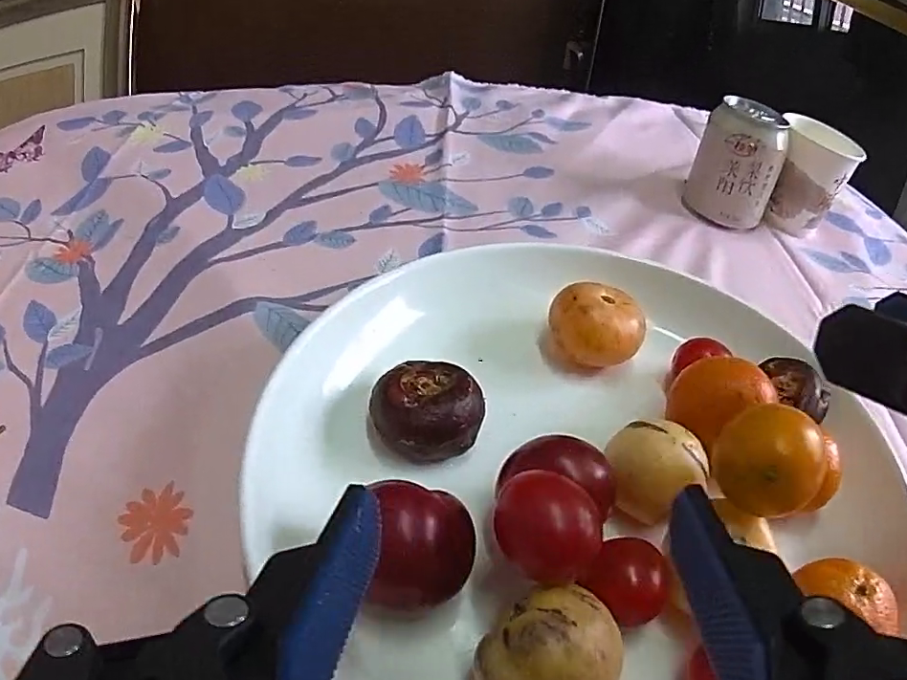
- Suppose you skip the red tomato @ (544, 517) except when it is farther from the camera than the yellow-orange tomato @ (598, 328). Do you skip the red tomato @ (544, 517)?
= yes
- Applying a synthetic depth-of-field filter focused right near the lens, which would lose less detail, the red tomato @ (544, 517) or the yellow-orange tomato @ (598, 328)?
= the red tomato
